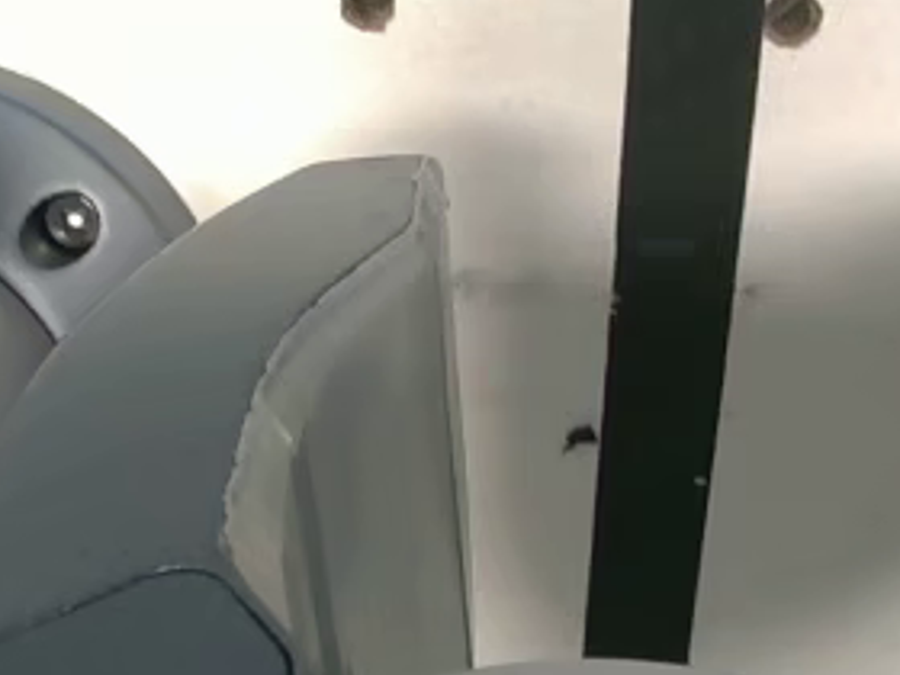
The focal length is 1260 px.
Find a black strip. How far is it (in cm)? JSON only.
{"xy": [676, 300], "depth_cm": 20.9}
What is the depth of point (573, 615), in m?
0.238
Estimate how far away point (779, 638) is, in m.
0.234
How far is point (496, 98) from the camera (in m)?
0.199
